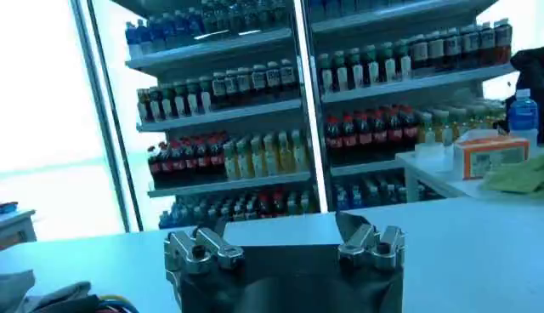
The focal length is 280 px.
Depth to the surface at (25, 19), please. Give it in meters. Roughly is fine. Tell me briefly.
I'd say 1.9m.
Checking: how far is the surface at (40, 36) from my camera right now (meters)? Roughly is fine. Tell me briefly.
It's about 1.9m away.
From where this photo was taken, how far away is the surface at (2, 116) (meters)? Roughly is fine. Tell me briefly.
The camera is 2.3m from the surface at (2, 116).
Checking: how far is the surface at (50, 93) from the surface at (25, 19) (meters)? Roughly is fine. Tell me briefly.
Close to 0.5m.
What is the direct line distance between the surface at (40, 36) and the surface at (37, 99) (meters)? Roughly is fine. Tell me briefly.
Around 0.5m.
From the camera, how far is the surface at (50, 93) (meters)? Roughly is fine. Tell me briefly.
Its depth is about 2.2m.
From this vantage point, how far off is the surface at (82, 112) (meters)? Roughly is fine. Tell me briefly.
Looks like 2.3m.
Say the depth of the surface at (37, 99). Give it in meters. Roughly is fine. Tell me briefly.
2.2m, roughly.
